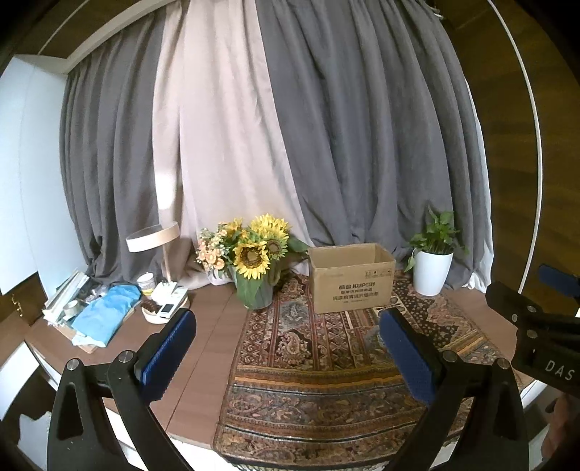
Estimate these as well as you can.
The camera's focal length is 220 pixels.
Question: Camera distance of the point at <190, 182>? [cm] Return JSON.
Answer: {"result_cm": 65.8}

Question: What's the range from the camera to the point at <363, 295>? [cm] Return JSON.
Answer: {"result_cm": 58.7}

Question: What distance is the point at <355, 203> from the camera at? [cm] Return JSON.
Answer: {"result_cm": 68.1}

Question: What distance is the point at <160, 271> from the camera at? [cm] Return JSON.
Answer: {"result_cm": 78.9}

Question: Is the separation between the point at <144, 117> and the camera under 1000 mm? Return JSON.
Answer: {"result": true}

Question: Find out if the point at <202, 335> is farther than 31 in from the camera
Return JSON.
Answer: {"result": false}

